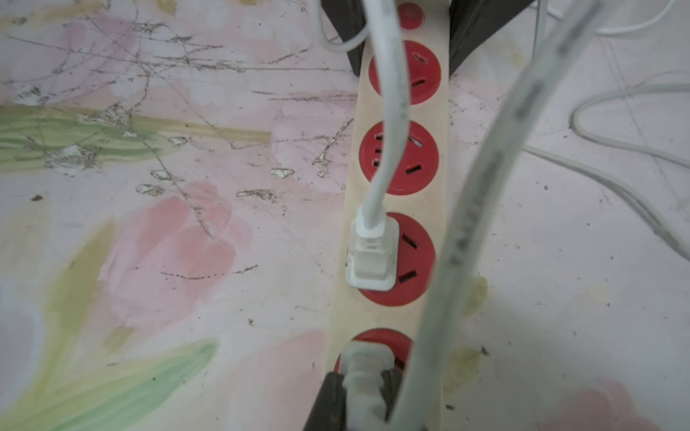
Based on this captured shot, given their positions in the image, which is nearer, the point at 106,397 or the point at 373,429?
the point at 373,429

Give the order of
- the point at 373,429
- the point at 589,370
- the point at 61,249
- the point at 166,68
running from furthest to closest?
the point at 166,68 > the point at 61,249 > the point at 589,370 > the point at 373,429

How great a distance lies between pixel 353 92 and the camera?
0.611 ft

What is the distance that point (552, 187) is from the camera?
6.43 inches

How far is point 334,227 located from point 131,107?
0.467 ft

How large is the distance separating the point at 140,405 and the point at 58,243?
0.297 feet

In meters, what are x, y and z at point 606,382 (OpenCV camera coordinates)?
(0.127, 0.075, 0.134)

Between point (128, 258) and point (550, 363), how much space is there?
21.9 centimetres

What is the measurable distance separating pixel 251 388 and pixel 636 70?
0.972 feet

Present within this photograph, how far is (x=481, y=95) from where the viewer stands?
18.2cm

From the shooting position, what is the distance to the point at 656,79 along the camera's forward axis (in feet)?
0.607

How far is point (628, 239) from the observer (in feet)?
0.504

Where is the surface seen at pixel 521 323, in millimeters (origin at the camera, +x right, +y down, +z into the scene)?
(90, 51, 142)

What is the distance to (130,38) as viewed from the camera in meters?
0.200

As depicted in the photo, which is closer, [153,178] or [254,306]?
[254,306]

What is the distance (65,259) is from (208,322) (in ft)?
0.270

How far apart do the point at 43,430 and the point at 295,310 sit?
118mm

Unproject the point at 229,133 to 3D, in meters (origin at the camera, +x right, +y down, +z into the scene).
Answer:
(-0.068, -0.046, 0.178)

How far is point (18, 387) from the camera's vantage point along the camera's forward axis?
5.54 inches

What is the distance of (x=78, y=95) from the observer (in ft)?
0.617

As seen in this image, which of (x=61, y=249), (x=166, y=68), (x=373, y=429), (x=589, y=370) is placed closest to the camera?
(x=373, y=429)

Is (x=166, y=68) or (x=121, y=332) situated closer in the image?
(x=121, y=332)

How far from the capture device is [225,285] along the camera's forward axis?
15.2 cm
